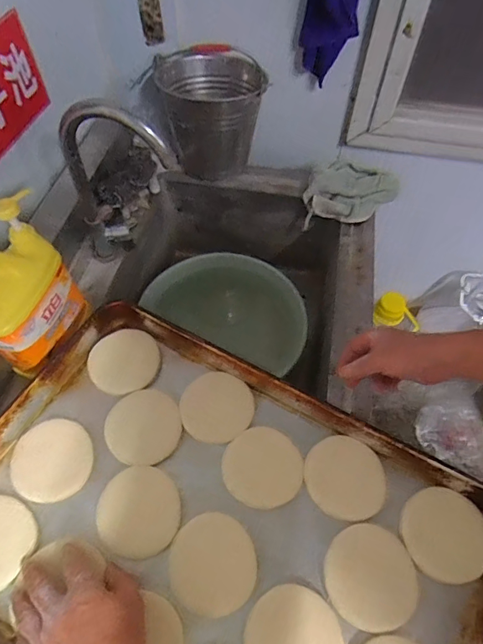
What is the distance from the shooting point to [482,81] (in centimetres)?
87.5

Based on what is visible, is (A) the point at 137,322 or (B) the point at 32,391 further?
(A) the point at 137,322

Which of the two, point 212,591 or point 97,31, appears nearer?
point 212,591

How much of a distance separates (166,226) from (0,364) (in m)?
0.553

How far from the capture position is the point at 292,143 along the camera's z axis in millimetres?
1087

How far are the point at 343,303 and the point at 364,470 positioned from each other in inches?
12.36

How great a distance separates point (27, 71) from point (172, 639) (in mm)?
827

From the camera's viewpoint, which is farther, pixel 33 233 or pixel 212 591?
pixel 33 233

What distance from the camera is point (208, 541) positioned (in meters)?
0.492

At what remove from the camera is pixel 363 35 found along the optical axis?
781mm

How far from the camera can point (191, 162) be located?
916 millimetres

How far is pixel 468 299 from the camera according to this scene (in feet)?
3.965

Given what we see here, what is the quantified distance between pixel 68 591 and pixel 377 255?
48.83 inches

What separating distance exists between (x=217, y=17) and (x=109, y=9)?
26.5 centimetres

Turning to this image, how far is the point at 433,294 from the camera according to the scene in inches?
56.50

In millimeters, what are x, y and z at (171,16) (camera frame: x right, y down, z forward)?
(-148, -651, 886)

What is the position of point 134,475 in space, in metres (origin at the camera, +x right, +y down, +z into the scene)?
(-0.136, 0.194, 0.527)

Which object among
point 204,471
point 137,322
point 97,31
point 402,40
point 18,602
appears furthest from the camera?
point 97,31

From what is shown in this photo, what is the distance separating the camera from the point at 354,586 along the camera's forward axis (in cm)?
47.0

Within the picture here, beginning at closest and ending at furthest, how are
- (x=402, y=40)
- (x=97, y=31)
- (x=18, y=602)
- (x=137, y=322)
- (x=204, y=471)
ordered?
(x=18, y=602) → (x=204, y=471) → (x=137, y=322) → (x=402, y=40) → (x=97, y=31)

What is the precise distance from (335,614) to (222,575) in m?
0.128

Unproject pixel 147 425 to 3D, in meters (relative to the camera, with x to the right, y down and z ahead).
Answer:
(-0.126, 0.139, 0.557)

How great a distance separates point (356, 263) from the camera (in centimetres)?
80.4
